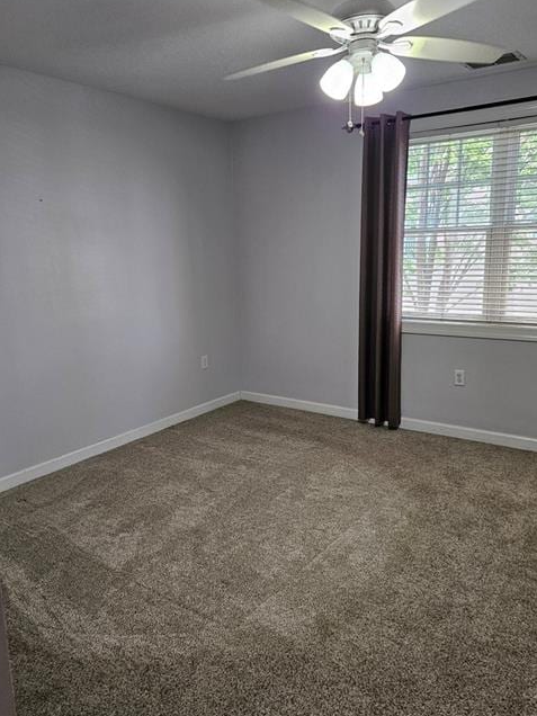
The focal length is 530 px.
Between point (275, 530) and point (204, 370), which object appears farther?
point (204, 370)

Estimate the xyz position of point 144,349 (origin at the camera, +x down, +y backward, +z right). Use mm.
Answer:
(-65, -4010, -929)

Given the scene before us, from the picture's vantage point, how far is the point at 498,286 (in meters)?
3.53

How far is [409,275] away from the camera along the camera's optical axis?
152 inches

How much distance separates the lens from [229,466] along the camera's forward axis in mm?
3472

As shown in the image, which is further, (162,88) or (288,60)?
(162,88)

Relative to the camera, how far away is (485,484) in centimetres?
310

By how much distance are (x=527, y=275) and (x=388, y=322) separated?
38.6 inches

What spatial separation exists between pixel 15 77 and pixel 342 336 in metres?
2.76

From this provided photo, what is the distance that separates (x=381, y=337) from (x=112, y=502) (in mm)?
2167

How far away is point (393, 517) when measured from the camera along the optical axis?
9.11 feet

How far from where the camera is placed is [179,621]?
2059mm

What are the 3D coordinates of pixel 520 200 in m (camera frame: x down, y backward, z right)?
(-1.02, -3.34, 1.63)

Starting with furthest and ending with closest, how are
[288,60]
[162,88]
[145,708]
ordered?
[162,88]
[288,60]
[145,708]

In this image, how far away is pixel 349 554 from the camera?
2462mm

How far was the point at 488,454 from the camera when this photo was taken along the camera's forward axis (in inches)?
139

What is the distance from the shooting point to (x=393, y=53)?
2.06 m

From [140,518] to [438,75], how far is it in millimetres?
3190

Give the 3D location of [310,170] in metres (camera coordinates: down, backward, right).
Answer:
(-1.49, -4.15, 0.33)

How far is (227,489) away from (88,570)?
0.95 m

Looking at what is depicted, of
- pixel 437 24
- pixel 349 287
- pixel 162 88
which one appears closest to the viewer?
pixel 437 24

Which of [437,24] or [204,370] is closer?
[437,24]

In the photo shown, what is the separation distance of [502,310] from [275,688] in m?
2.77
